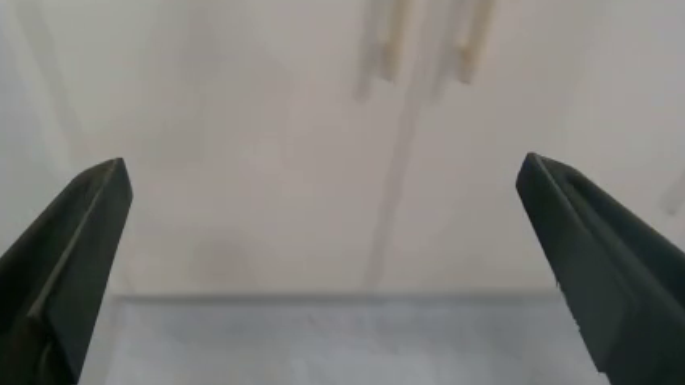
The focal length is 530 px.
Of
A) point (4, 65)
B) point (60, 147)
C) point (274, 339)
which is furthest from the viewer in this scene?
point (274, 339)

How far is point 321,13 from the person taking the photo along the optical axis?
521 mm

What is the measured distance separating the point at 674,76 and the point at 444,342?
0.565 meters

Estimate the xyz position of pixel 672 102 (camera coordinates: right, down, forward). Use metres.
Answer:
(0.390, -0.107, 0.661)

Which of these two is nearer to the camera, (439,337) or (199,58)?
(199,58)

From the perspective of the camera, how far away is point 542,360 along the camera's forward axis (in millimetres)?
974

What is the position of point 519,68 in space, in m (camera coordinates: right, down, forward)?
(0.192, -0.136, 0.597)

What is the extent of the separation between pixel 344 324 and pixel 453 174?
1.318 feet

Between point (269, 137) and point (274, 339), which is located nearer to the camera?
point (269, 137)

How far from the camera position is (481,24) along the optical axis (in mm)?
549

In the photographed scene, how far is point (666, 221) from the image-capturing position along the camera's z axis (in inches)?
32.89

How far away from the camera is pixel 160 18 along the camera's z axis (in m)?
0.506

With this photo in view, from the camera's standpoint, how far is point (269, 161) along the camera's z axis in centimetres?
65.8

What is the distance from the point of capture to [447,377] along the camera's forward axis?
0.928 metres

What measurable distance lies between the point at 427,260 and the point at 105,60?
55.6cm

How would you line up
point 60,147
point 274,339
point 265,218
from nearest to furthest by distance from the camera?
point 60,147
point 265,218
point 274,339

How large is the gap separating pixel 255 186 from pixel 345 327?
0.400 m

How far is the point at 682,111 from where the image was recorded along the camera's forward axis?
0.676 m

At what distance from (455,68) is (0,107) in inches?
19.01

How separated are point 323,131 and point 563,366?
2.163 ft

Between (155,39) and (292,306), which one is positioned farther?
(292,306)

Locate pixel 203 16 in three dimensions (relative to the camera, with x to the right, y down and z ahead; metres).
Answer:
(-0.139, -0.175, 0.509)

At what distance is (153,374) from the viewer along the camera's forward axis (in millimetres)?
862
